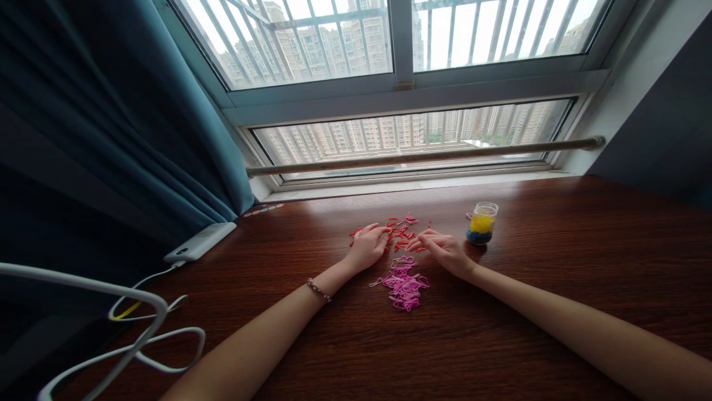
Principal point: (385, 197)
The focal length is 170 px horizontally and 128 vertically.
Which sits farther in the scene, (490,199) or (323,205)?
(323,205)

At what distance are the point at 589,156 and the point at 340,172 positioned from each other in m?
0.892

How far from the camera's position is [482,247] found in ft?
1.204

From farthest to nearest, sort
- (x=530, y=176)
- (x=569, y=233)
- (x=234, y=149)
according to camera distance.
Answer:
1. (x=530, y=176)
2. (x=234, y=149)
3. (x=569, y=233)

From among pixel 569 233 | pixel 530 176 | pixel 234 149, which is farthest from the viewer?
pixel 530 176

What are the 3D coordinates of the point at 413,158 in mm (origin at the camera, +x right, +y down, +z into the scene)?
(91, -172, 572)

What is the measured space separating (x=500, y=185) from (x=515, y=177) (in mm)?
112

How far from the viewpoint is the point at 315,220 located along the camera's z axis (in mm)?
525

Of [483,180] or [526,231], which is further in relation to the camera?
[483,180]

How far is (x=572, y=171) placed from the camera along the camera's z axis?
0.639 metres

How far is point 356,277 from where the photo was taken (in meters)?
0.322

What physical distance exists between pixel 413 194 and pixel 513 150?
36.8cm

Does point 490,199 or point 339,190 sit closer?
point 490,199

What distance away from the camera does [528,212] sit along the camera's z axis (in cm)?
46.3

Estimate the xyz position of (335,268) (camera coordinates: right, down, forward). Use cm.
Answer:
(-8.8, 16.2, 29.9)

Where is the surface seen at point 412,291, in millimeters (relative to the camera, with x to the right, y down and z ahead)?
(43, 200, 280)

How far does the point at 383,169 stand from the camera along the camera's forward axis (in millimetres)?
738

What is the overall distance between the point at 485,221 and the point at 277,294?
0.416 metres

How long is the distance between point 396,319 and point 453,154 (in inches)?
22.23

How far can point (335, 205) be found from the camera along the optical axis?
595mm

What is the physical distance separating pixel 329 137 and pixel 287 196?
3.882ft

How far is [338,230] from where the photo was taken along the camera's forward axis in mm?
467

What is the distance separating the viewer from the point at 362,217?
50.9cm
